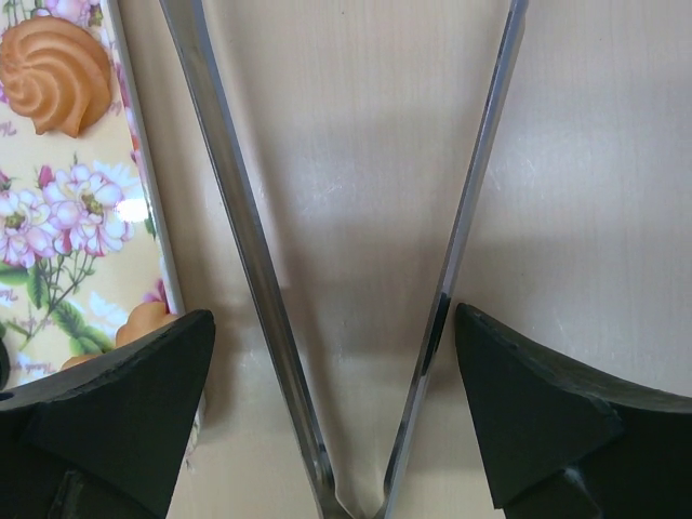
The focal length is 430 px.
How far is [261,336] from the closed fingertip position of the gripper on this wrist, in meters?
0.033

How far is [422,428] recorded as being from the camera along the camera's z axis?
15.8 cm

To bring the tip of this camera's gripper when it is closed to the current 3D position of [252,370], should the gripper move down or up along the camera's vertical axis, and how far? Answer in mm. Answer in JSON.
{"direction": "down", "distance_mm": 23}

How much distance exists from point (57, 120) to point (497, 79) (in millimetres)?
153

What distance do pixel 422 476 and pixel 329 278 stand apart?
8.4 cm

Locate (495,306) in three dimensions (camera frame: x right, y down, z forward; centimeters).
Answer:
(5.0, 1.5, 14.3)

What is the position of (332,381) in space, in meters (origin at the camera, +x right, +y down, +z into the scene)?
(-0.006, 0.045, 0.162)

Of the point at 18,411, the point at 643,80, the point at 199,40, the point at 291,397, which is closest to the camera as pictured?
the point at 18,411

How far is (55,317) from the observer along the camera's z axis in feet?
0.592

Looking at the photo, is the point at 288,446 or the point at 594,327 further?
the point at 288,446

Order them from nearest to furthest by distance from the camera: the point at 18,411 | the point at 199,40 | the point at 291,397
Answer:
the point at 18,411, the point at 199,40, the point at 291,397

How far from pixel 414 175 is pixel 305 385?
0.088 metres

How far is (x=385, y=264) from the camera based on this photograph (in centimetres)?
14.9

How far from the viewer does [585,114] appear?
0.415 feet

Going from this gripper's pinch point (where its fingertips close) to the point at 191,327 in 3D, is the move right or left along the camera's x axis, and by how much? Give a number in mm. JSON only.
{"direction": "left", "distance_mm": 41}

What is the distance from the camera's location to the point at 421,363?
15.3cm

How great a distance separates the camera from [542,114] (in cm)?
12.9

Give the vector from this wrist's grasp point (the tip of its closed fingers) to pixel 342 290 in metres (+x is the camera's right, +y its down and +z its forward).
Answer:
(0.003, -0.009, 0.005)

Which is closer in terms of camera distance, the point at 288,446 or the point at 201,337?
the point at 201,337

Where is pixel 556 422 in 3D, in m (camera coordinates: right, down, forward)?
(0.037, 0.028, 0.076)

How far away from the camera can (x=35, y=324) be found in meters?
0.183

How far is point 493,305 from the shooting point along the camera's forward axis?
14.3 centimetres

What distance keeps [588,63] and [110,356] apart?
15.2cm

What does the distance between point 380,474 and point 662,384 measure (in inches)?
4.06

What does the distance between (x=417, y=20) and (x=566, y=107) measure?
0.053 meters

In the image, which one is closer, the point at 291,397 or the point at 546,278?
the point at 546,278

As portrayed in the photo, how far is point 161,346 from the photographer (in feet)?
0.353
